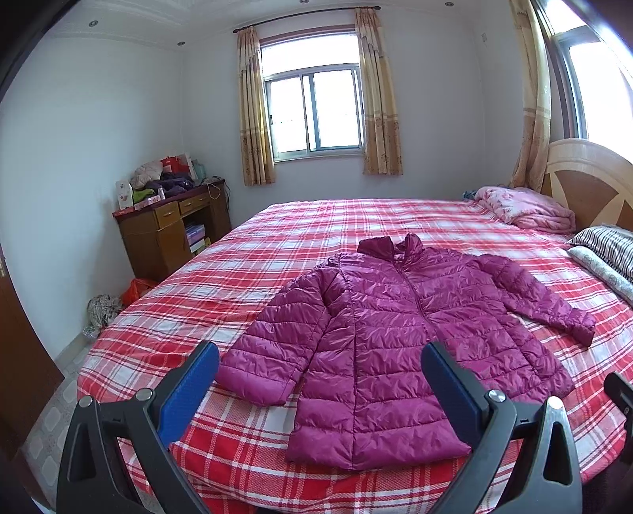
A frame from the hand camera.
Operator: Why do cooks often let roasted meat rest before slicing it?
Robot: Resting helps the meat hold on to its juices when it is cut.
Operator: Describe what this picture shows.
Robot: A purple puffer jacket is spread out on a bed with a red and white plaid cover in a bright bedroom, with a cluttered wooden desk by the wall and dark robot grippers in the foreground.
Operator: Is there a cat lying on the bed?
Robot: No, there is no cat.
Operator: the depth at the cluttered wooden desk at (170, 229)? Don't use digits.
Robot: five feet
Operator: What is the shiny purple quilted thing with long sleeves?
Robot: It is a puffer jacket.
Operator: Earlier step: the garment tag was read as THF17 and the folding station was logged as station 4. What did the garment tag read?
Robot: THF17
